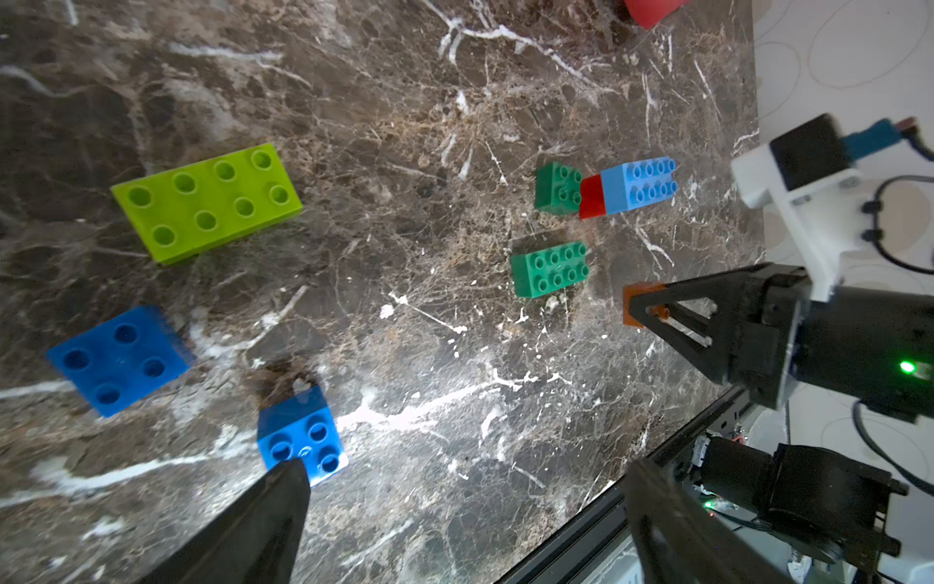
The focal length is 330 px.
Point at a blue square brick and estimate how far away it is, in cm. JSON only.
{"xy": [303, 434], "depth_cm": 15.2}
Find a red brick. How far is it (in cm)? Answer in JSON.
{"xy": [593, 198], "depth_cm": 27.3}
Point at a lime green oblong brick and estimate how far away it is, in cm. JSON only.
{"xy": [206, 201], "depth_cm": 14.6}
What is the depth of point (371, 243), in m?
0.205
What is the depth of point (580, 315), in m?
0.303
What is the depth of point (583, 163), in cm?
30.0
